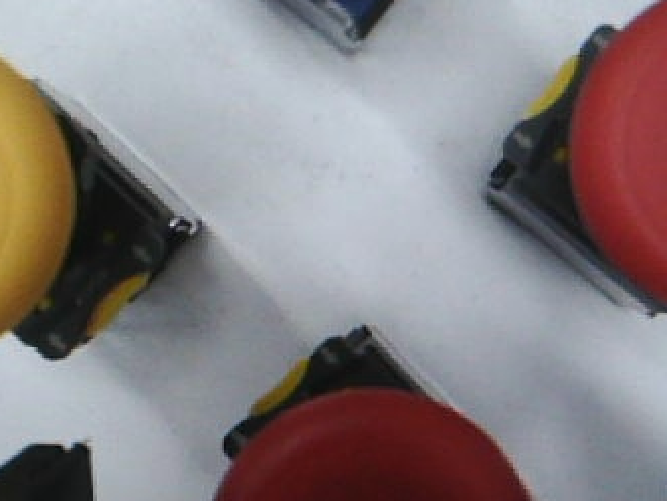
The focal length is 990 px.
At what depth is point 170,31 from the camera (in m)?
0.19

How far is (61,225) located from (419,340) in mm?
85

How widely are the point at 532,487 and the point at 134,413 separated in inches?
2.96

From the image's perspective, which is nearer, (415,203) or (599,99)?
(599,99)

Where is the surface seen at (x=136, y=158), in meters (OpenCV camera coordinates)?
(-0.036, -0.017, 0.186)

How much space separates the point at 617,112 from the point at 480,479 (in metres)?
0.04

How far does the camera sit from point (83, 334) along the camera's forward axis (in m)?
0.15

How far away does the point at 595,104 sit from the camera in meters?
0.11

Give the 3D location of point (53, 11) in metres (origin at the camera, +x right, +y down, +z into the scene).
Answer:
(-0.051, -0.044, 0.187)

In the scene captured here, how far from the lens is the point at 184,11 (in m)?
0.19

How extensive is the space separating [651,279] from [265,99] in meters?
0.09

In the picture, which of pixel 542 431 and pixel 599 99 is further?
pixel 542 431

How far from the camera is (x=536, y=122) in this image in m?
0.14

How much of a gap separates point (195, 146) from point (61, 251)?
0.240ft

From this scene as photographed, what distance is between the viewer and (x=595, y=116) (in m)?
0.11

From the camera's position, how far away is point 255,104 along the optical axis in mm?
185

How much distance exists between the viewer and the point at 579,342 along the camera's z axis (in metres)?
0.18

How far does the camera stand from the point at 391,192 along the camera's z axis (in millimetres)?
184

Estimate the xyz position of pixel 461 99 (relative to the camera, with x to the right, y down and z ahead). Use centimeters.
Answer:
(2.4, -2.8, 18.3)

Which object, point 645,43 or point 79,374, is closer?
point 645,43
